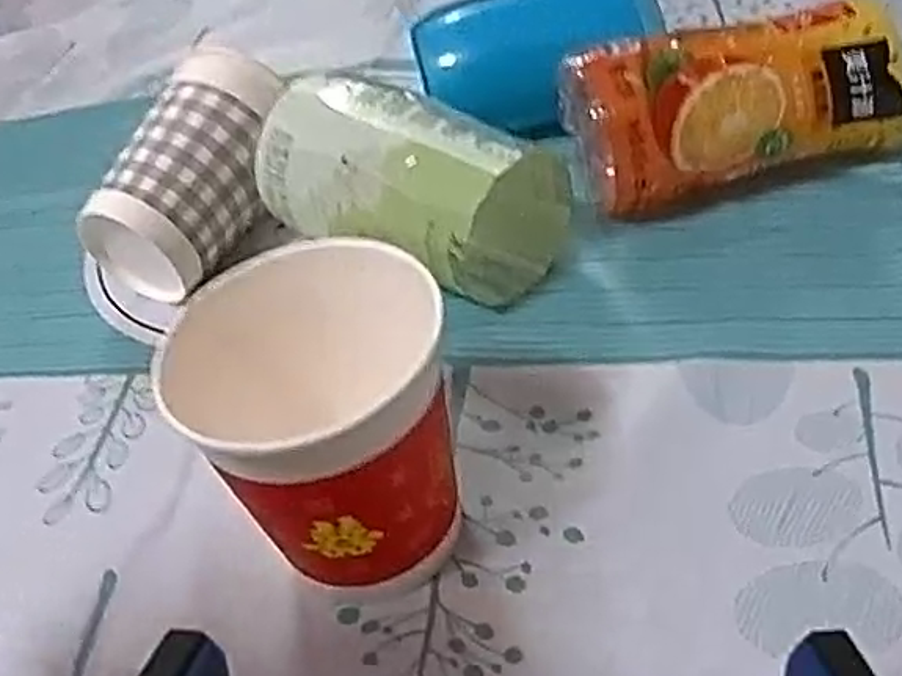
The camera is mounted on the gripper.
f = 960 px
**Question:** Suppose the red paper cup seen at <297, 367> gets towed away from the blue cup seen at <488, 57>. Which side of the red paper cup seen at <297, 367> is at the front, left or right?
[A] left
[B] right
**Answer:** [A] left

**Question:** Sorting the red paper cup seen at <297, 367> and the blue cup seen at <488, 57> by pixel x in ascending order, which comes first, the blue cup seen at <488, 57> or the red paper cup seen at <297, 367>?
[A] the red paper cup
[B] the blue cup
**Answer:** [A] the red paper cup

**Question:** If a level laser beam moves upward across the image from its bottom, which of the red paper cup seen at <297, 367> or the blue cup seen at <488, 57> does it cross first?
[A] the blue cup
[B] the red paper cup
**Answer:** [B] the red paper cup

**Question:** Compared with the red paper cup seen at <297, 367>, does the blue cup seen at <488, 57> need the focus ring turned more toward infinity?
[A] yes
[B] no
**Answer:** [A] yes

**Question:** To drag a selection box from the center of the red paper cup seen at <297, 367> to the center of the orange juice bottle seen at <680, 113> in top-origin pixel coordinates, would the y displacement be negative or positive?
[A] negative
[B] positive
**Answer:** [A] negative

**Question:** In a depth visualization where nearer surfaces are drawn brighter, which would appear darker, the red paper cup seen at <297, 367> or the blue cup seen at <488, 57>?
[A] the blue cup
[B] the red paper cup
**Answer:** [A] the blue cup

